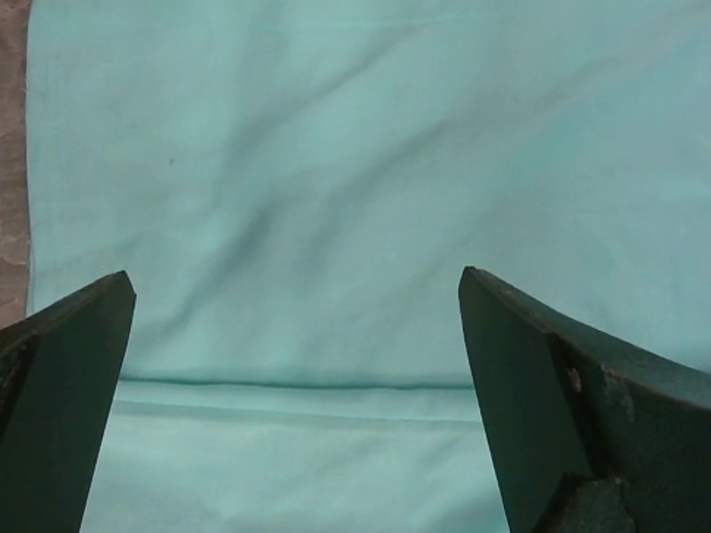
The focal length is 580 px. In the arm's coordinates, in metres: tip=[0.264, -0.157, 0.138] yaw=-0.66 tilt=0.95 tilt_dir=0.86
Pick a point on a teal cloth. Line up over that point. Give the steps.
Teal cloth: at (284, 132)
Going straight down, the gripper lands at: (280, 272)
Offset right in the image ~ 0.002 m
Offset up in the image ~ 0.067 m
Image right, in the arm's axes = (cos(yaw), sin(yaw)) = (cos(-0.66), sin(-0.66)) = (0.790, -0.613)
Image up, in the arm's axes = (-sin(yaw), cos(yaw)) = (0.613, 0.790)
Move = offset right * image right + offset up * image up = 0.002 * (0.790, -0.613) + 0.067 * (0.613, 0.790) = (0.043, 0.052) m
Target = tip + move = (0.264, -0.157) + (0.043, 0.052) = (0.307, -0.105) m
Distance to move = sqrt(0.043**2 + 0.052**2) = 0.067 m
Lined up before the move (within 0.02 m)? 0.067 >= 0.02, so no
